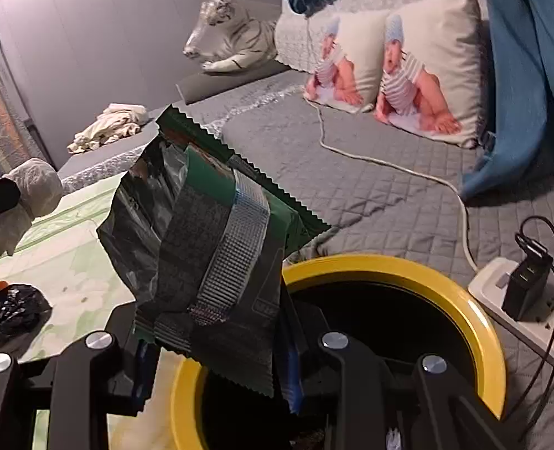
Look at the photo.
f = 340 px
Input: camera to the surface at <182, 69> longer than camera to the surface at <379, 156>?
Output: Yes.
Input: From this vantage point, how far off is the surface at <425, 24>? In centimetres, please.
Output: Looks like 70.3 cm.
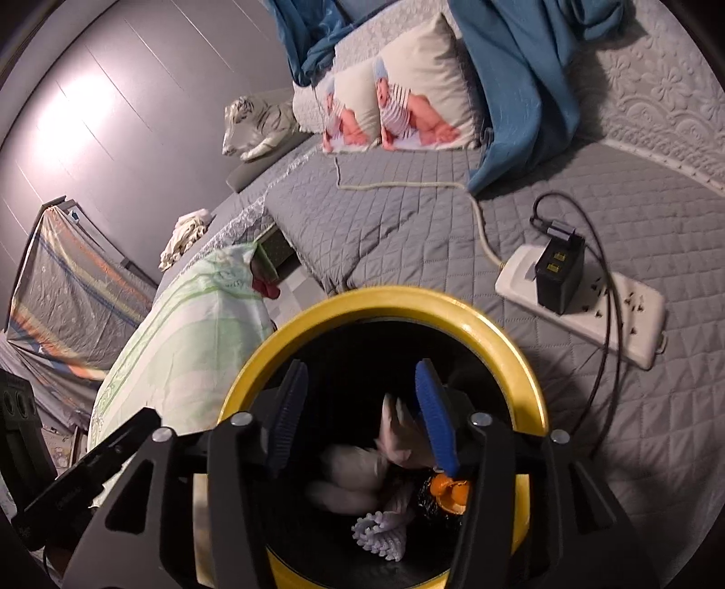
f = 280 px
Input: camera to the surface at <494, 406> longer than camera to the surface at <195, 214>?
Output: No.
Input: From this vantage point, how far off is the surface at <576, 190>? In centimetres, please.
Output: Looks like 33.0 cm.
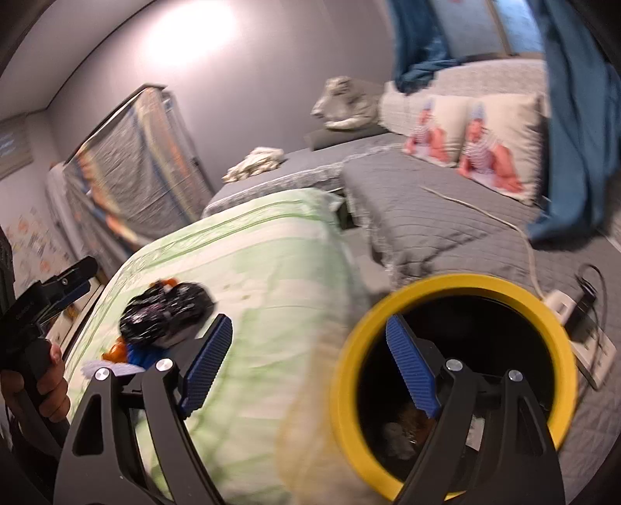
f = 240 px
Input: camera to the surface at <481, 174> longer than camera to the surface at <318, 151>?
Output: No.
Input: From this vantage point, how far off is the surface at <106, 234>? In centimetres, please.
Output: Looks like 188.4 cm.
